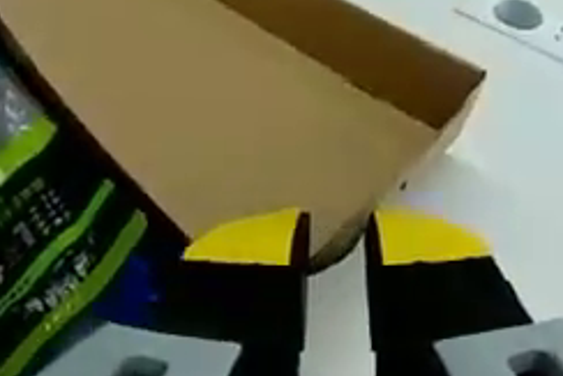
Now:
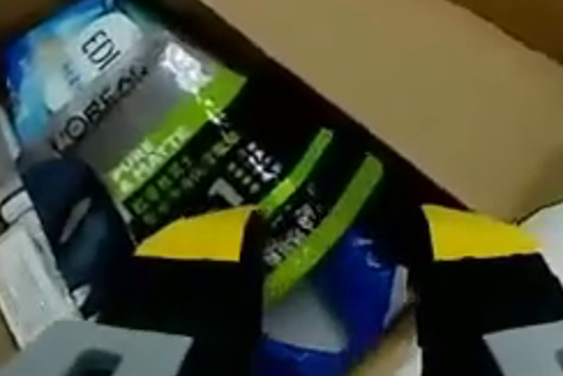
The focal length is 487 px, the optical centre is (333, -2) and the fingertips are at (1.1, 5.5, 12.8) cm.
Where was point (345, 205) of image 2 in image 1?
[113, 255]
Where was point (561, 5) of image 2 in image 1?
[409, 53]
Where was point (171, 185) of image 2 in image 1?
out of view
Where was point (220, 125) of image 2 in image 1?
[30, 171]
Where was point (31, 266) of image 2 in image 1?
out of view
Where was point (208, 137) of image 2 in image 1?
[19, 181]
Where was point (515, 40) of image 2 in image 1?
[357, 88]
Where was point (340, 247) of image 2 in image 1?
[108, 295]
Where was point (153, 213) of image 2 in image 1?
out of view
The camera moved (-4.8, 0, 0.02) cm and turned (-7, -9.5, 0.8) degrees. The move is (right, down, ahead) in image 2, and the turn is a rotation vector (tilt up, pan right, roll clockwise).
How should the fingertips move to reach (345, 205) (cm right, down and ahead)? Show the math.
Same point in image 1: (113, 255)
Lens distortion: too large to triangulate
Estimated depth: about 14.2 cm
Right of the camera: about 0.4 cm
Down from the camera: about 6.5 cm
From the fingertips = (right, down, depth) - fingertips = (0.4, 6.5, 14.2) - (1.1, 5.5, 12.8) = (-0.7, 1.0, 1.4) cm
Between the fingers? maybe
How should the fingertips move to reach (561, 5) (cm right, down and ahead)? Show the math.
Same point in image 1: (409, 53)
Lens distortion: too large to triangulate
Estimated depth: about 24.8 cm
Right of the camera: about 12.6 cm
Down from the camera: about 0.4 cm
From the fingertips = (right, down, depth) - fingertips = (12.6, 0.4, 24.8) - (1.1, 5.5, 12.8) = (11.5, -5.1, 12.0) cm
Between the fingers? no
